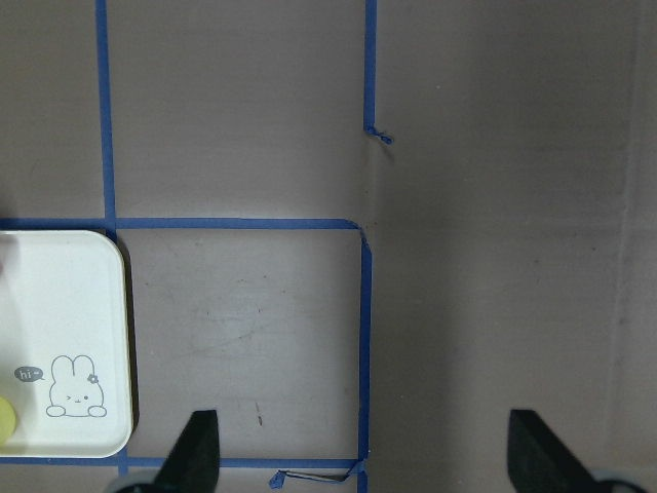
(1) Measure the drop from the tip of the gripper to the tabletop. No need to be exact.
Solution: 293 millimeters
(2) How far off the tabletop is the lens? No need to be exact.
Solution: 445 millimeters
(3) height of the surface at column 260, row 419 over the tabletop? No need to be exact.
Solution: 0 millimeters
